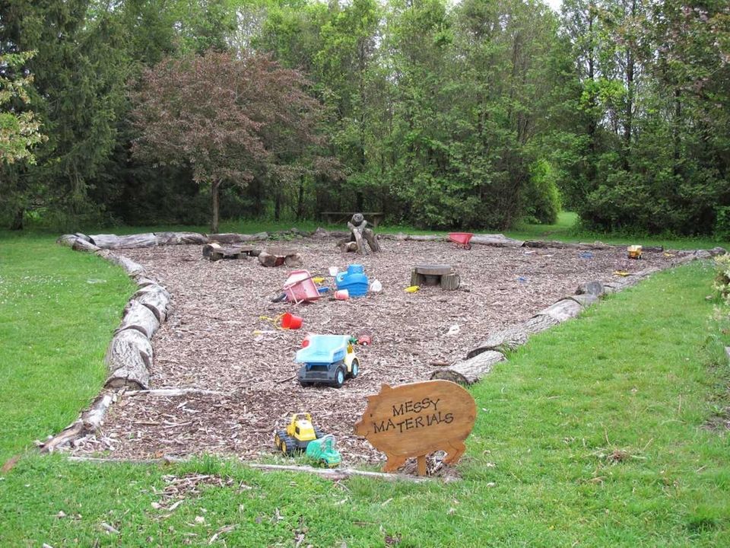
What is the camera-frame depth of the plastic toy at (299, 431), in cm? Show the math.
Edge pixels: (277, 448), (312, 419)
Actual size parallel to the image plane ≈ 30.2 cm
Apparent size = sqrt((312 - 277)^2 + (448 - 419)^2) = 45 px
Focal length ≈ 640 px
Depth = focal length * actual size / apparent size = 640 * 30.2 / 45 = 429.5 cm
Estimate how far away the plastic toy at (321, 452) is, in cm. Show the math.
Edge pixels: (305, 454), (340, 454)
Actual size parallel to the image plane ≈ 22.5 cm
Apparent size = 340 - 305 = 35 px
Depth = focal length * actual size / apparent size = 640 * 22.5 / 35 = 411.4 cm
